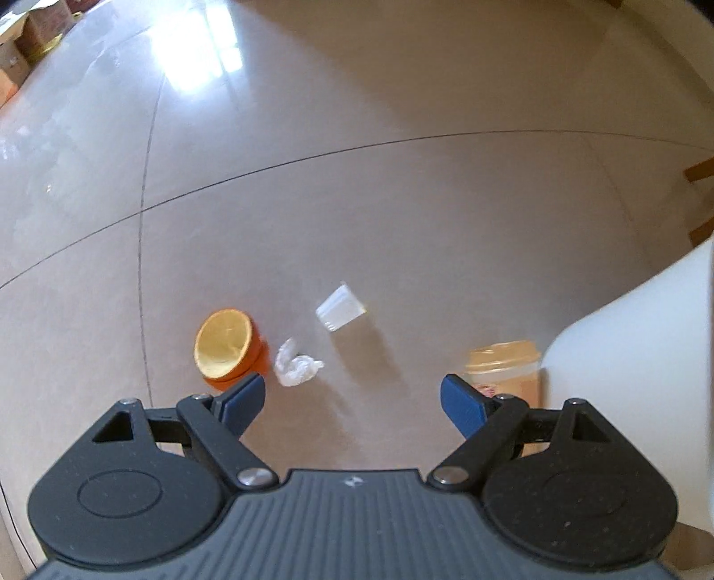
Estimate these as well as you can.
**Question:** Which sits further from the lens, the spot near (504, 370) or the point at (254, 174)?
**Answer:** the point at (254, 174)

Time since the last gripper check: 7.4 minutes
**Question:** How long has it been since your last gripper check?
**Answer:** It has been 7.4 minutes since my last gripper check.

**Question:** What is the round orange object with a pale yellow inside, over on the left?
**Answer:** An orange cup

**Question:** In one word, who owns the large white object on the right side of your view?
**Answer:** Unknown

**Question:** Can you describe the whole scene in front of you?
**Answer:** I'm looking down at a smooth, shiny floor with thin dark lines across it and light reflecting near the top. A few small items lie in front of my dark gripper, including an orange cup and some small white pieces. A large white object fills part of the right side, with a tan-topped container beside it.

